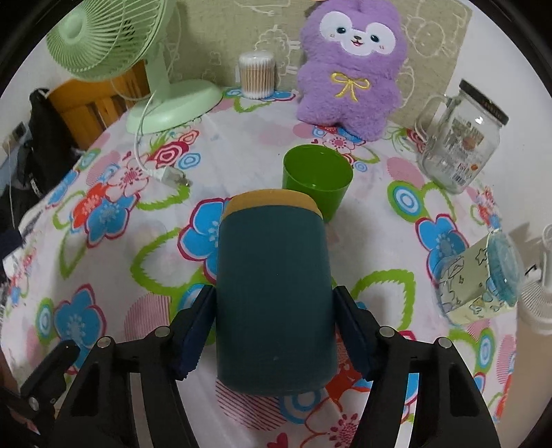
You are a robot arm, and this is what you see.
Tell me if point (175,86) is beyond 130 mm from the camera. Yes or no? yes
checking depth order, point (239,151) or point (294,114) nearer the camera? point (239,151)
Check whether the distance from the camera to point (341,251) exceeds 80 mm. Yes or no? yes
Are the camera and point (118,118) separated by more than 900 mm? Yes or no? no
